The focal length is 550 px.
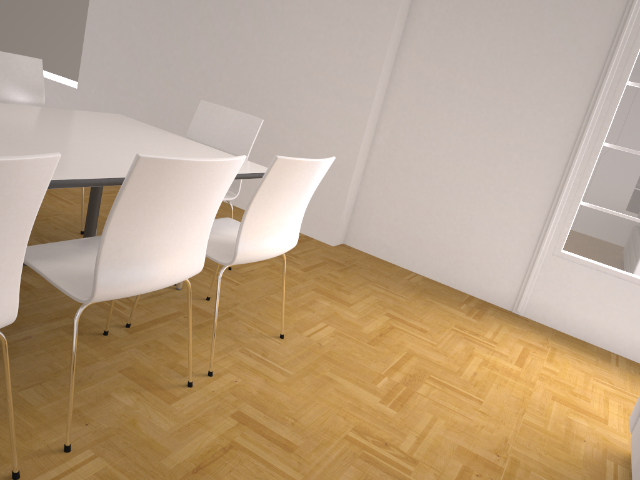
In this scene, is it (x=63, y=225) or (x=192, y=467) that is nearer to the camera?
(x=192, y=467)

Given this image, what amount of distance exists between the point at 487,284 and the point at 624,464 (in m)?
1.79

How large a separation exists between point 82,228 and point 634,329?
11.7 ft

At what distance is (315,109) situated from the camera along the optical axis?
439 cm

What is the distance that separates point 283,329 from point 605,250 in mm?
2367

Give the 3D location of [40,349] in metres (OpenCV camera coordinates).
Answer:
(-1.06, 0.46, 2.11)

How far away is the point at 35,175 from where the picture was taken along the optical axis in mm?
1195

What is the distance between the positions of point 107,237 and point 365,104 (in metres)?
2.97

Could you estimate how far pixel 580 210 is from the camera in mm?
3778

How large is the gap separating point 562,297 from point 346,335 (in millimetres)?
1803

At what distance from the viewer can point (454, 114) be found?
4.06m

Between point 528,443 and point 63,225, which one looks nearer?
point 528,443

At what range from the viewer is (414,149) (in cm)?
423

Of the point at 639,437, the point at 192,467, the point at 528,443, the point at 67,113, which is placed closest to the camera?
the point at 192,467

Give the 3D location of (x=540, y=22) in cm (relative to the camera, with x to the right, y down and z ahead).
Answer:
(148, -139, 373)

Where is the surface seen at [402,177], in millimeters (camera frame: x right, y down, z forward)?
(638, -398, 4302)

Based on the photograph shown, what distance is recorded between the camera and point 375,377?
8.42 feet

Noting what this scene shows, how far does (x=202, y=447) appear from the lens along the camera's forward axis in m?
1.82

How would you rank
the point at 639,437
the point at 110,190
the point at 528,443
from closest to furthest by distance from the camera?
the point at 639,437
the point at 528,443
the point at 110,190

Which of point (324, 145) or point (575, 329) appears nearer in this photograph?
point (575, 329)

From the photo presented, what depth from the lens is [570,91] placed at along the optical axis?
3.68 metres

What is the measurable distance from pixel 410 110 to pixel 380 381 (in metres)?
2.35

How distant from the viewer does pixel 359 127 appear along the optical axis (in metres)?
4.23
